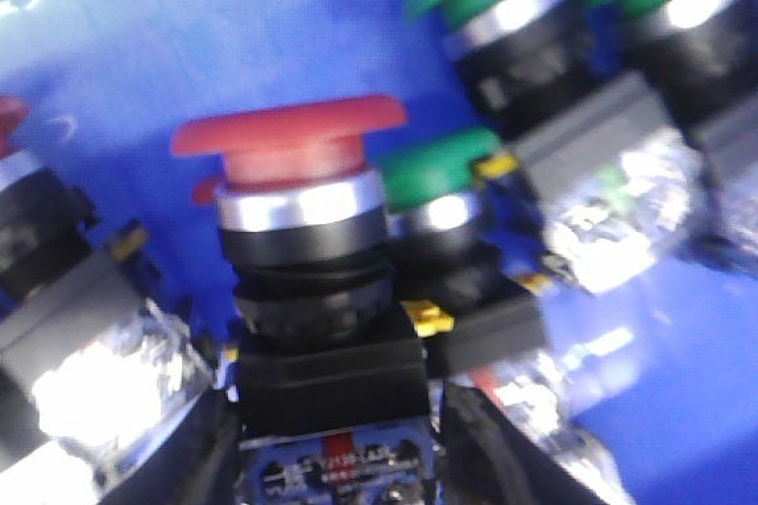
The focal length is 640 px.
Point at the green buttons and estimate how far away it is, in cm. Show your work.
Position in the image: (434, 164)
Edge pixels: (432, 143), (450, 193)
Apparent span = sqrt((450 - 432)^2 + (193 - 143)^2) = 53 px
True span: about 1.2 cm
Distance = focal length * true span / apparent span = 640 * 1.2 / 53 = 14.5 cm
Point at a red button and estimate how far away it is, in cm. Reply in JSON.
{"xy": [295, 145], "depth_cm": 10.0}
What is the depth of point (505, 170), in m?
0.145
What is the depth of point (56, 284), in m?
0.136
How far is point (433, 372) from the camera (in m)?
0.147
